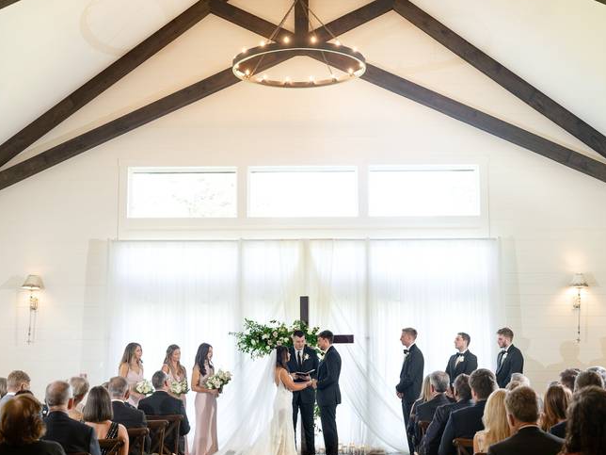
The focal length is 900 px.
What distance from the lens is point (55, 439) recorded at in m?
5.01

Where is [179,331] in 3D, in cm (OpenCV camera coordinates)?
(-157, 131, 1149)

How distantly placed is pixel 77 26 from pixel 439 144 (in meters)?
4.86

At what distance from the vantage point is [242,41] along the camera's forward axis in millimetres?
11479

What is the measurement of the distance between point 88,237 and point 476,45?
5529mm

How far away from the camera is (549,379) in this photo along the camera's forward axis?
452 inches

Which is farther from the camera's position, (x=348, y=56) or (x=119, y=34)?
(x=119, y=34)

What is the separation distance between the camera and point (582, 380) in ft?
18.7

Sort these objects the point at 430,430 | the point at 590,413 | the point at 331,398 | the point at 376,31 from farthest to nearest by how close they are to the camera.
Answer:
the point at 376,31, the point at 331,398, the point at 430,430, the point at 590,413

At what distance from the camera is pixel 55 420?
5.08 m

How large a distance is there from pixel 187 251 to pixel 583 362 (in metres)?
5.27

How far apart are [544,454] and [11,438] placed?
2391 mm

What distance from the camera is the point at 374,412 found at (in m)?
11.1

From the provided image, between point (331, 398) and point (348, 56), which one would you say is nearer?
point (348, 56)

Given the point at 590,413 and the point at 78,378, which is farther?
the point at 78,378

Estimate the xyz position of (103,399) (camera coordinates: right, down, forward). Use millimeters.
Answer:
(-1297, 1122, 5902)

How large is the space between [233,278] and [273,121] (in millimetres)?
2149

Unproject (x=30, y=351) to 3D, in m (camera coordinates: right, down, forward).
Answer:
(-3.50, 1.59, 11.63)

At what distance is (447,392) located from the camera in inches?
296

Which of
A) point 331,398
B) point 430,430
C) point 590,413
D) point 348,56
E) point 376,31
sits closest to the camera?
point 590,413

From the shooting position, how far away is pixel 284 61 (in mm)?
11874

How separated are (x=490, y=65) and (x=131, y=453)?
6956 mm

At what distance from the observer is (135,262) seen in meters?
11.7
